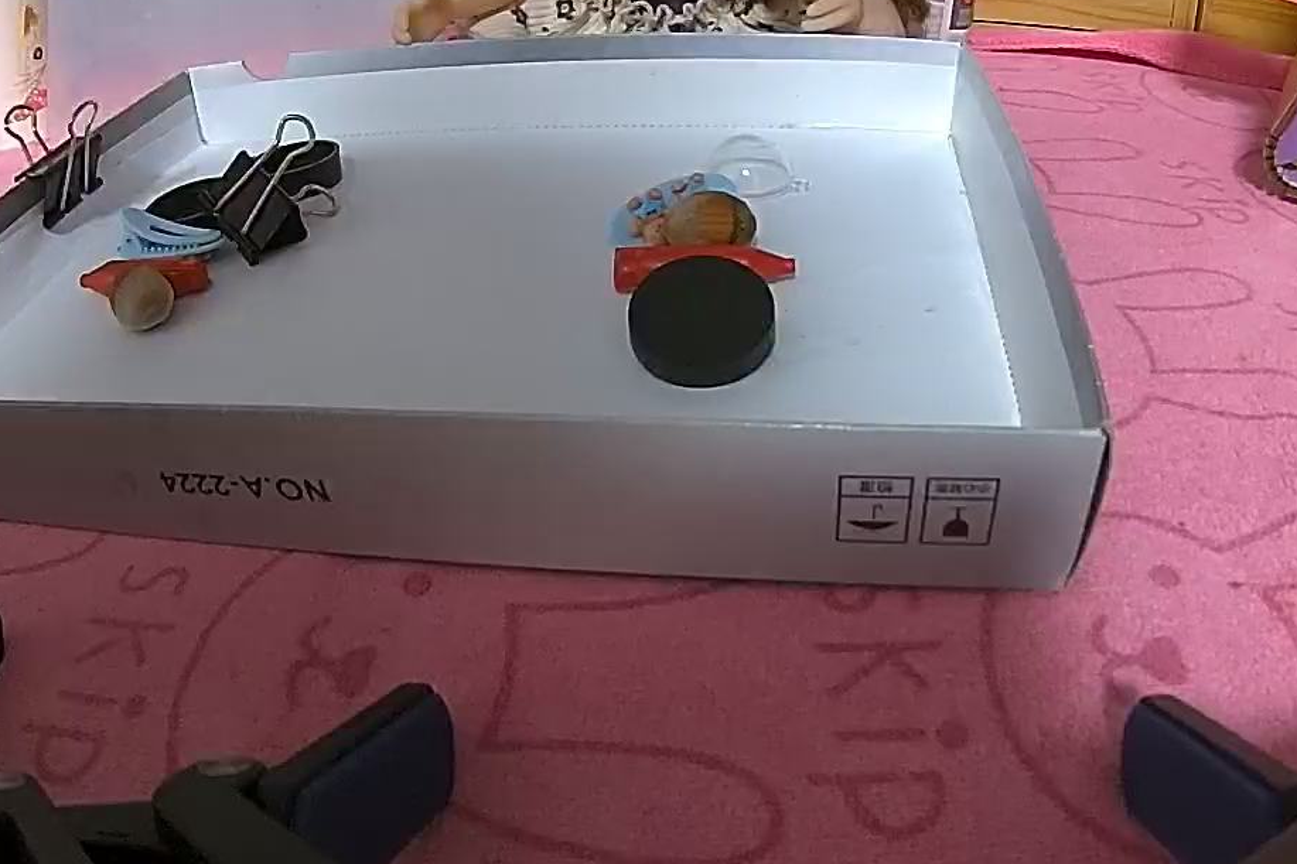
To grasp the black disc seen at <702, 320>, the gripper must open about 0.033 meters.
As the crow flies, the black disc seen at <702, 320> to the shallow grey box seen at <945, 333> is 0.059 meters.
